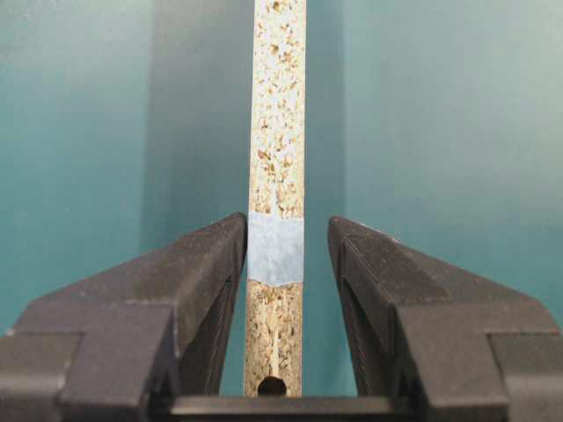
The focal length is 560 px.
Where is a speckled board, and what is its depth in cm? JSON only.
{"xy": [276, 198], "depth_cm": 15.0}
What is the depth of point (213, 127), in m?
0.204
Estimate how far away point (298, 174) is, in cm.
15.3
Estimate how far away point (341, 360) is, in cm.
19.1
